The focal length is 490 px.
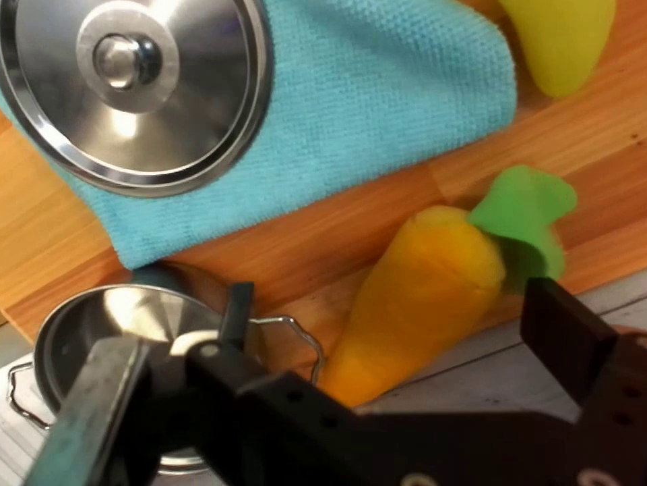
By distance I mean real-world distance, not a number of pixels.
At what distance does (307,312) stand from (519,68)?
0.118 m

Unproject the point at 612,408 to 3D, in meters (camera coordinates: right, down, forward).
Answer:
(0.048, 0.028, 0.084)

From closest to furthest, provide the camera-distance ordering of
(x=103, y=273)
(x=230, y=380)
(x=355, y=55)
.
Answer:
(x=230, y=380), (x=355, y=55), (x=103, y=273)

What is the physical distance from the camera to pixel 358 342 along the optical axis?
0.187m

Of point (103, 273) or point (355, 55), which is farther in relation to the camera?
point (103, 273)

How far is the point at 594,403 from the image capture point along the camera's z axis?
0.085 metres

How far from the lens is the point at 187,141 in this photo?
0.563ft

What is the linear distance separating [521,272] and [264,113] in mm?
101

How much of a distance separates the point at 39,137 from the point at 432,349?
15.9 centimetres

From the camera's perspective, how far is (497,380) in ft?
0.632

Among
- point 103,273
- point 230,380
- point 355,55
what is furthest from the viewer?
point 103,273

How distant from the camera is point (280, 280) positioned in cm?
19.9

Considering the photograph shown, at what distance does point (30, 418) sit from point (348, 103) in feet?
0.802

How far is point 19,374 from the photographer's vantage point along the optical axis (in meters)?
0.264

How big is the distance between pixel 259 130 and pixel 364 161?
0.038 metres

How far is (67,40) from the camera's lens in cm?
16.2

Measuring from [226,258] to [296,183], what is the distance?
0.153 ft

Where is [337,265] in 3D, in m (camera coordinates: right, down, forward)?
(0.005, 0.009, 0.194)

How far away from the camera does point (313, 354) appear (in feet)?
0.696

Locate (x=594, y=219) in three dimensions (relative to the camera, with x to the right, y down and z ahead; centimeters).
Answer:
(9.5, -0.8, 17.7)

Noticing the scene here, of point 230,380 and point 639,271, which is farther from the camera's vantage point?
point 639,271

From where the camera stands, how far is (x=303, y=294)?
0.201m
